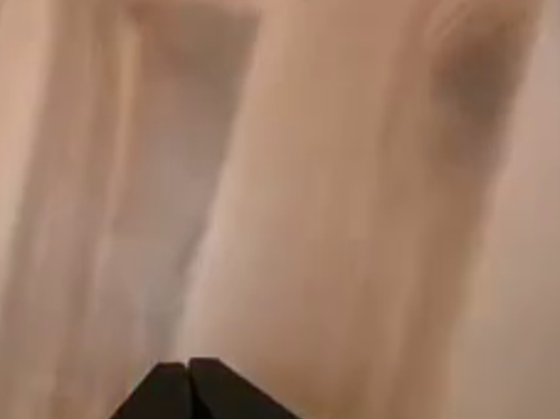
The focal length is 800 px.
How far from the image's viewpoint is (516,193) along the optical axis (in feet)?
0.441

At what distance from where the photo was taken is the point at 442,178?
0.136 meters

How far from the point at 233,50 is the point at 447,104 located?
0.120 ft

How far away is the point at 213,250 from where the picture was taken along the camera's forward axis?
0.138m

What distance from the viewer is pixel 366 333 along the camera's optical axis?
0.134m

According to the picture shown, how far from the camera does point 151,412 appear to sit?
0.085 meters

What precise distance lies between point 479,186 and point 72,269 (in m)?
0.069

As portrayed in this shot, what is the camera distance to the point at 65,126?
0.144m

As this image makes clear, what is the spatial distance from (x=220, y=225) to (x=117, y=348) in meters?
0.028

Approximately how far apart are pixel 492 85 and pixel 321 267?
3.9 cm

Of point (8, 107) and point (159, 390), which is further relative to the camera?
point (8, 107)

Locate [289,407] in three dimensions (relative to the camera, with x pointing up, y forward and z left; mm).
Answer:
(-33, 133, -1)

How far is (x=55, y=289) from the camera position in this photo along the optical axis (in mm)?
140

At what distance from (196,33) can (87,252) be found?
4.4cm

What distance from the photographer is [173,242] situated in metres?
0.139

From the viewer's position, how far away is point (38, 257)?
14.1 cm

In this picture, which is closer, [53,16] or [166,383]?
[166,383]

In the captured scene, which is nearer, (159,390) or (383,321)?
(159,390)

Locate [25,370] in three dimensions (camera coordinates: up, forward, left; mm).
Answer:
(-29, 138, 46)

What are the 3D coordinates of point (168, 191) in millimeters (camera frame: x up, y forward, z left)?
(3, 140, 20)

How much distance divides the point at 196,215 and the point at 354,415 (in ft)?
0.138
